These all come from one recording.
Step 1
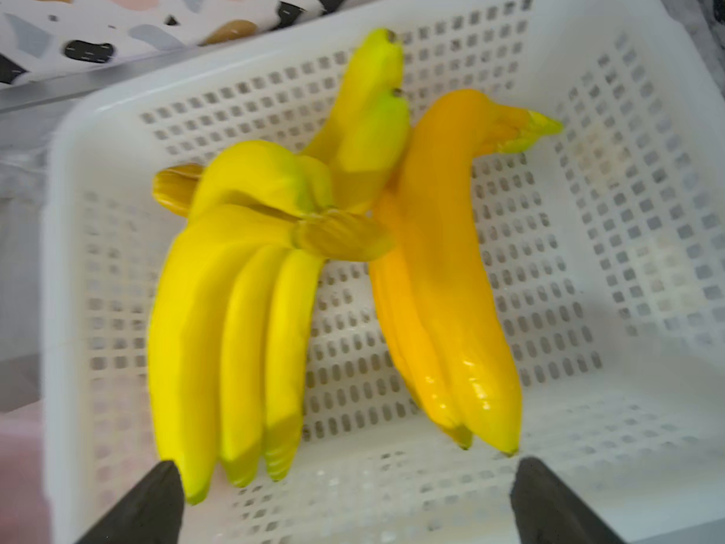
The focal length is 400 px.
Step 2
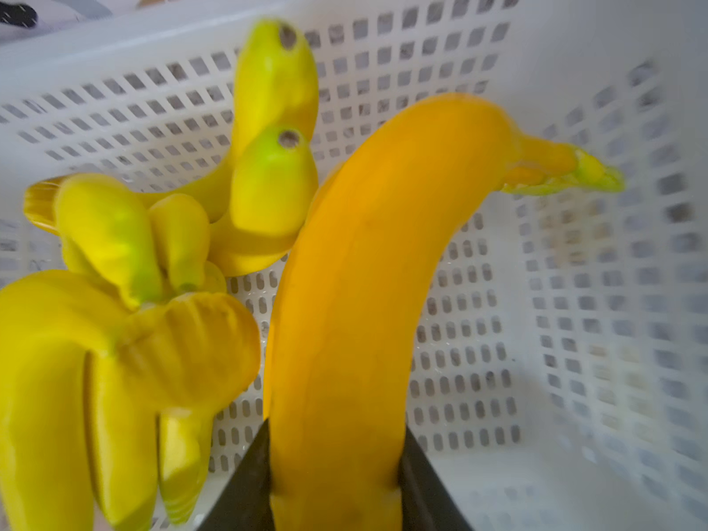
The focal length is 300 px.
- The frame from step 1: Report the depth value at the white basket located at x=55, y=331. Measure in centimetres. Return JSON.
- {"answer_cm": 20.0}
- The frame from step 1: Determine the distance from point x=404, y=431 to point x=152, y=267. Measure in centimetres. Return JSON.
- {"answer_cm": 19.1}
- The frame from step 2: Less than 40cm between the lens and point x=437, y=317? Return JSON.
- {"answer": true}
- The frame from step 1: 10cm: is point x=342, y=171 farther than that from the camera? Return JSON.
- {"answer": true}
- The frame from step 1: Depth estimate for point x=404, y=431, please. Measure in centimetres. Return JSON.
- {"answer_cm": 26.6}
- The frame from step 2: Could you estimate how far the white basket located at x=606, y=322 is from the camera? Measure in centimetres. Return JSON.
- {"answer_cm": 14.4}
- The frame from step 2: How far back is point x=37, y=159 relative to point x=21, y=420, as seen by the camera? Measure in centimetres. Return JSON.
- {"answer_cm": 5.9}
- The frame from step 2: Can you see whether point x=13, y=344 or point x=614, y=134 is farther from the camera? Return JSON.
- {"answer": "point x=614, y=134"}
